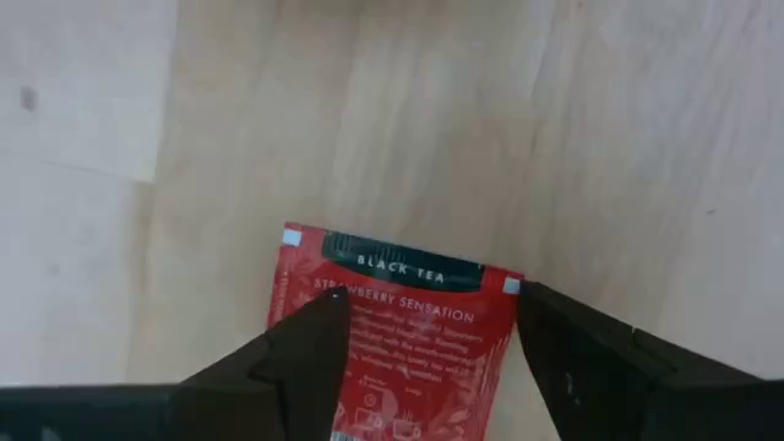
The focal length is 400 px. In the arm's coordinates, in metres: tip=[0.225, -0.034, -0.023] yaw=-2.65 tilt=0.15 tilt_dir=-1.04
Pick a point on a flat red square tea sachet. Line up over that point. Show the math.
Flat red square tea sachet: at (392, 331)
Spot straight below the gripper: (431, 294)
Gap right in the picture ≈ -0.011 m
Gap up in the picture ≈ -0.006 m
Picture right, in the arm's axes = (cos(yaw), sin(yaw)) = (cos(-2.65), sin(-2.65)) = (-0.882, -0.472)
Picture up, in the arm's axes = (-sin(yaw), cos(yaw)) = (0.472, -0.882)
Move = gap right × picture right + gap up × picture up = -0.011 × (-0.882, -0.472) + (-0.006) × (0.472, -0.882) = (0.007, 0.010) m
Target = tip + move = (0.225, -0.034) + (0.007, 0.010) = (0.232, -0.024) m
Length of the move = √(0.007² + 0.010²) = 0.012 m
Lined up before the move (within 0.02 m)? 0.012 < 0.02, so yes
